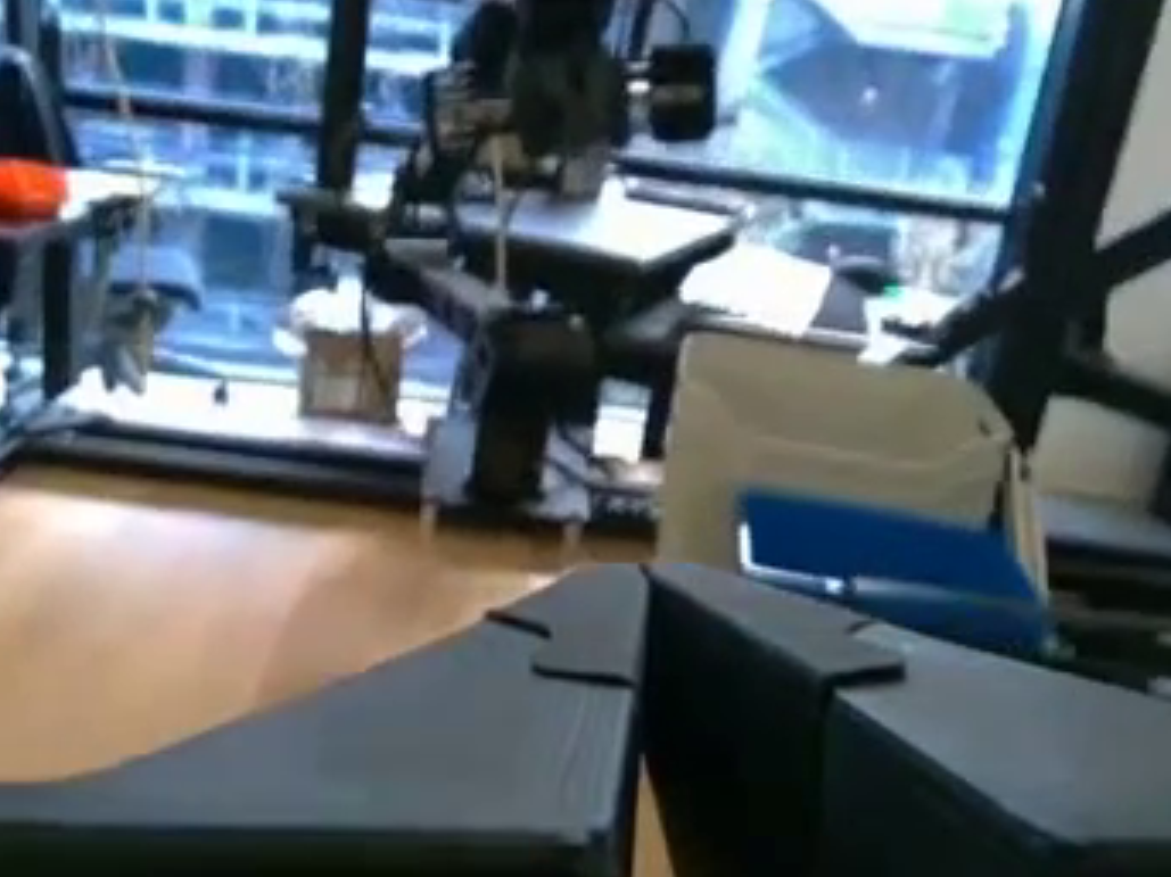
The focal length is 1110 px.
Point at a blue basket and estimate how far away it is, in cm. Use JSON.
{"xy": [851, 544], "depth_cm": 65.4}
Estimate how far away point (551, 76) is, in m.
0.699
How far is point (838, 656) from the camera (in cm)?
7.2
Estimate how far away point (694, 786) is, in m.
0.085
